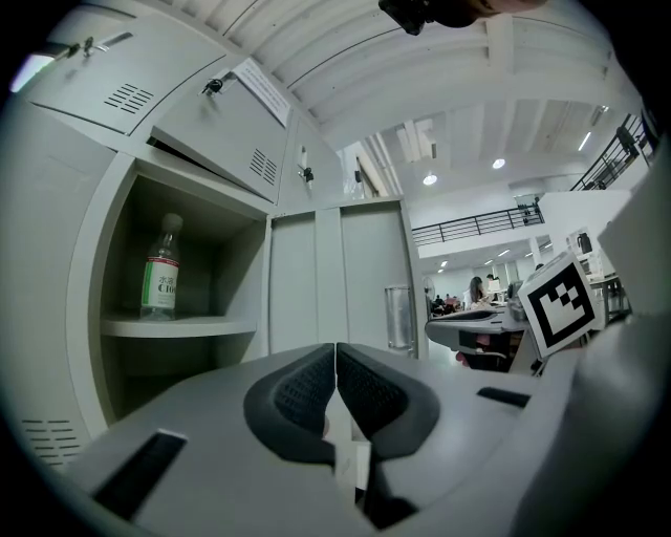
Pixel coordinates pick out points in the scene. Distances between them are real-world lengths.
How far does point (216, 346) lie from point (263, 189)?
469 mm

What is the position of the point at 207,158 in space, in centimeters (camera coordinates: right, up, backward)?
(-19.3, 16.2, -17.5)

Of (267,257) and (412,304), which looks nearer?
(412,304)

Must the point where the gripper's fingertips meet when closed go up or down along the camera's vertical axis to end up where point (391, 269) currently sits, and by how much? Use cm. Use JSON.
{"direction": "up", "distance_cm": 4.8}

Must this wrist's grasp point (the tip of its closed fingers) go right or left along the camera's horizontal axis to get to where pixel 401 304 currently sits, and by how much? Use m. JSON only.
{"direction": "right", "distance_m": 0.092}

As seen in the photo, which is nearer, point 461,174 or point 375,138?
point 375,138

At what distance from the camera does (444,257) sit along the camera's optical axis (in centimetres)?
591.0

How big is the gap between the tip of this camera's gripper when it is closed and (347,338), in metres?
0.128

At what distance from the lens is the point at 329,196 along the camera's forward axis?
0.527 metres

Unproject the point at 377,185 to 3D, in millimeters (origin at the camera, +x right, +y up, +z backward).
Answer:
(1525, 2837, -5143)

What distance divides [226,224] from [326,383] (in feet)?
1.287

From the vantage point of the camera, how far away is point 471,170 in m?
4.118

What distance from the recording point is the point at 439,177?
4.979 meters

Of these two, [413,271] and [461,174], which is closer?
[413,271]

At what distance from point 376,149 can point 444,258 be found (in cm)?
501.6

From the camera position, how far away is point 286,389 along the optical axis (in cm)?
6.1

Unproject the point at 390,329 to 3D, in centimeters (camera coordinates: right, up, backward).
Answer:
(8.4, -9.7, -22.2)

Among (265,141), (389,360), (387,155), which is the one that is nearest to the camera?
(389,360)

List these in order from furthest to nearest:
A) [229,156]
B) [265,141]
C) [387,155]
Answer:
[387,155]
[265,141]
[229,156]

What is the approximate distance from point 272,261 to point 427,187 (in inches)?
291.27

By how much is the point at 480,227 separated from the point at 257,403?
8.114 metres

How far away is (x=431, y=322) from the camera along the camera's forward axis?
17.9 centimetres

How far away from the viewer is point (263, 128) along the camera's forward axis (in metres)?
0.286

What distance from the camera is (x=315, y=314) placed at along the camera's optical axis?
245 millimetres

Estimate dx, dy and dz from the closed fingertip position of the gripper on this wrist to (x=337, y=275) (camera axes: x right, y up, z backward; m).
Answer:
(-0.004, 0.038, -0.138)

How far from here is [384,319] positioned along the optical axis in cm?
22.7

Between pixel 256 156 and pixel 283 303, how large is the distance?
0.298 metres
